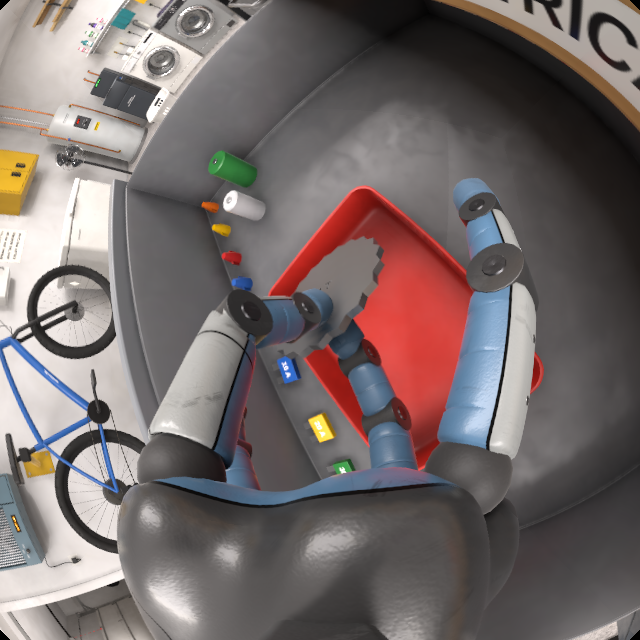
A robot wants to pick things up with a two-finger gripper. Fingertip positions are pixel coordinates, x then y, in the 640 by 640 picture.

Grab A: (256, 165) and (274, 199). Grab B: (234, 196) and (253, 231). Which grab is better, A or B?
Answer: B

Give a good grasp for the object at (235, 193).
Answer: [[240, 225], [255, 189]]

